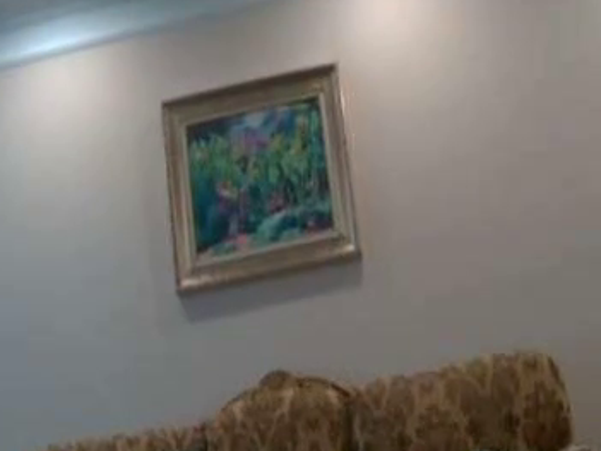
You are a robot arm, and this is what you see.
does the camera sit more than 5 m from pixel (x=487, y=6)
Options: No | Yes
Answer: No
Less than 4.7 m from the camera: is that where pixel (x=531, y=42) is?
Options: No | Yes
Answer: Yes
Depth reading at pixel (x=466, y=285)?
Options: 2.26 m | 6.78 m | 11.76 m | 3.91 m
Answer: 2.26 m
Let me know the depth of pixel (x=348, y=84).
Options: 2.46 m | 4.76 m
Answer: 2.46 m
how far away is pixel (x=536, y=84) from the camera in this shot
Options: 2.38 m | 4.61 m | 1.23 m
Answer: 2.38 m
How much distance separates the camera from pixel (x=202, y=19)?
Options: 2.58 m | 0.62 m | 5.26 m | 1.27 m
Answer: 2.58 m
